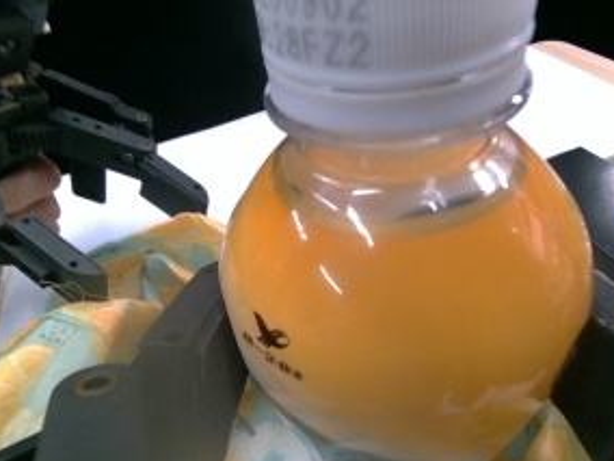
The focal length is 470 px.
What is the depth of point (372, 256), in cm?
6.0
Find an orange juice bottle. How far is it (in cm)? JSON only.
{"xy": [407, 280], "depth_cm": 6.0}
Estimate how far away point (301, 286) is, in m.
0.063
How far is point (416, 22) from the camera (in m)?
0.048
